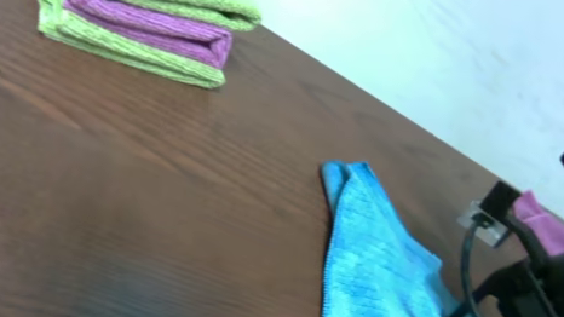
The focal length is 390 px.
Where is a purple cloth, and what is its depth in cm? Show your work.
Location: (188, 38)
Endpoints: (138, 40), (149, 9)
Size in the image = √((149 − 138)² + (40 − 9)²) = 33 px
True size ≈ 2.7 cm
Distance from the camera = focal length × true size / size in the image = 390 × 2.7 / 33 = 31.9 cm
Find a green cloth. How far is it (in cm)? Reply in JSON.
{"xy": [64, 27], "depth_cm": 29.7}
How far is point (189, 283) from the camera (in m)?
0.254
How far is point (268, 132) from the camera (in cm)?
40.8
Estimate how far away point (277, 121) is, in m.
0.432
